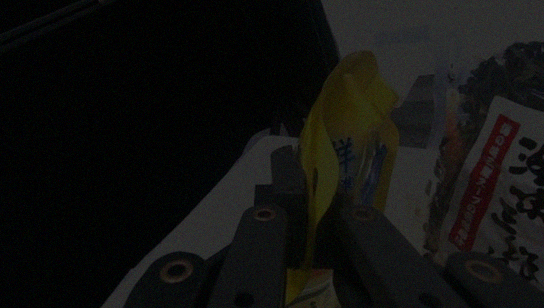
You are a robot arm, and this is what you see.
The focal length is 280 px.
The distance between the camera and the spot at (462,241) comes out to 151 mm.
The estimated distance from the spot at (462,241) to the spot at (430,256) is 33 mm.
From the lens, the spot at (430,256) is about 179 mm away.
